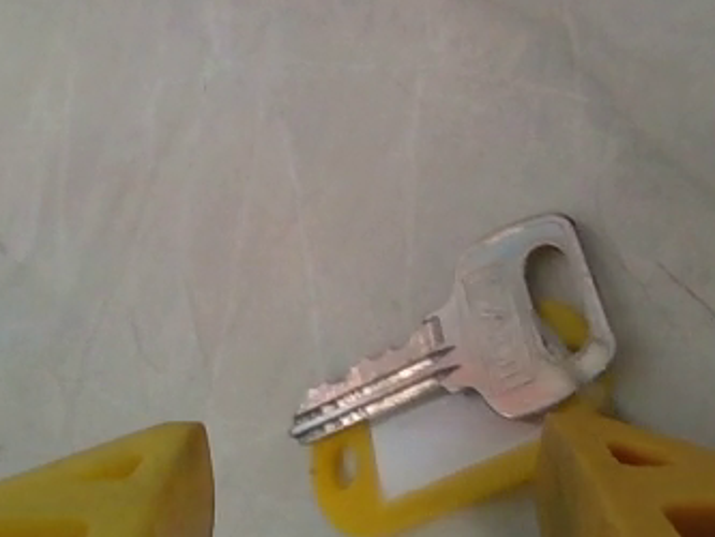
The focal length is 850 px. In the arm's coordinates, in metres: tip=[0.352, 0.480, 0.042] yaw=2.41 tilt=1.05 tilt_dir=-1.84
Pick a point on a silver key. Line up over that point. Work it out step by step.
Silver key: pixel (486, 344)
Going straight down, the gripper lands at: (482, 476)
Error right in the picture ~ 0.002 m
Error up in the picture ~ 0.017 m
Picture right, in the arm's axes = (cos(yaw), sin(yaw)) = (cos(2.41), sin(2.41)) = (-0.744, 0.668)
Picture up, in the arm's axes = (-sin(yaw), cos(yaw)) = (-0.668, -0.744)
Move = error right * picture right + error up * picture up = 0.002 * (-0.744, 0.668) + 0.017 * (-0.668, -0.744) = (-0.013, -0.011) m
Target = tip + move = (0.352, 0.480) + (-0.013, -0.011) = (0.339, 0.469) m
Length of the move = sqrt((-0.013)**2 + (-0.011)**2) = 0.017 m
Lined up before moving (within 0.02 m)? 0.017 < 0.02, so yes
